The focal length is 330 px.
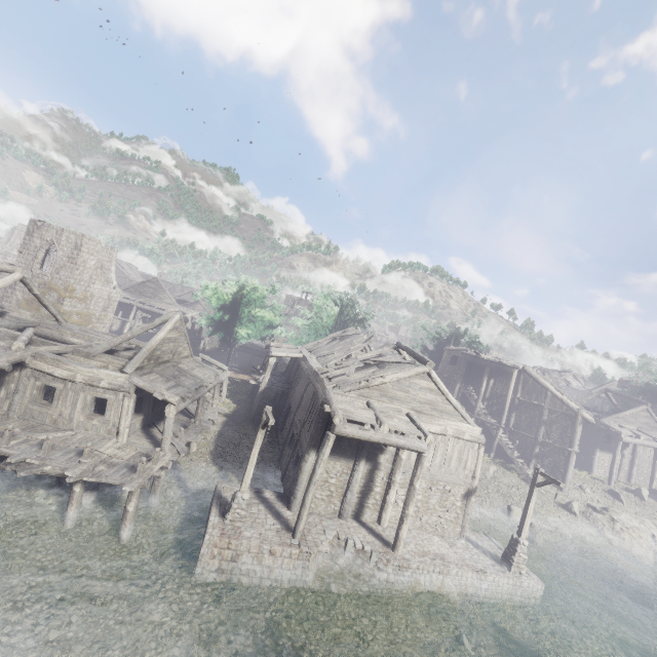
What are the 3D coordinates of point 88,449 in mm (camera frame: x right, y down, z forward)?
(-9560, 4811, 13102)

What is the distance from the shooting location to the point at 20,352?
14.6m

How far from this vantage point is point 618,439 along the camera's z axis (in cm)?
3130

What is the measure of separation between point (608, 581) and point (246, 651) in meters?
20.5

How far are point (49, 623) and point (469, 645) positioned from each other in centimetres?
1383

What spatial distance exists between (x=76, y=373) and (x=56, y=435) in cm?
275

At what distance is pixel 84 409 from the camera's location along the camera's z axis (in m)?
15.1

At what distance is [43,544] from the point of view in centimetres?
1176

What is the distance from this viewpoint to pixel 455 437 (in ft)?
57.9

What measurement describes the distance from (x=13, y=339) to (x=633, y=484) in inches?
2057

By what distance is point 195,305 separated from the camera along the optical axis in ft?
189

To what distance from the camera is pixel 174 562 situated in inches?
492

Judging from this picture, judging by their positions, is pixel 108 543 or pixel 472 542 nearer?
pixel 108 543

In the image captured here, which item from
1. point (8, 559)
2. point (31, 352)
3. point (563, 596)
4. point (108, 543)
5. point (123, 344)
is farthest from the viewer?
point (123, 344)

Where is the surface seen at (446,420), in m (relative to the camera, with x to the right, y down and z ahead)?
(6.27, 4.90, 17.53)

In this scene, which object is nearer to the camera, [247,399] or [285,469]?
[285,469]

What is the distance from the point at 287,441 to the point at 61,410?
1133 cm

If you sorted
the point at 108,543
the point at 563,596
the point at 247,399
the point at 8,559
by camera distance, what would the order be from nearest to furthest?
the point at 8,559, the point at 108,543, the point at 563,596, the point at 247,399

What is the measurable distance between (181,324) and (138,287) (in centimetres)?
2954

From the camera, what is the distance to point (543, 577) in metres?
17.4

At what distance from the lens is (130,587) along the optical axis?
11062 millimetres

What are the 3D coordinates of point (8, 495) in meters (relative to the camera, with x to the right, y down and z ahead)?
(-13.17, 6.87, 13.53)

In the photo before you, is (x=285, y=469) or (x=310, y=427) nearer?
(x=310, y=427)
